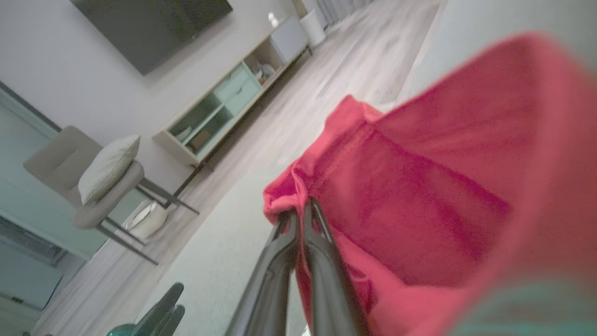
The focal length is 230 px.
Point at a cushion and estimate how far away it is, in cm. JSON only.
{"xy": [106, 169], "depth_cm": 119.6}
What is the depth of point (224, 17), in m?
2.300
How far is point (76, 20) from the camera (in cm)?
155.3
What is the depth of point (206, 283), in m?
0.368
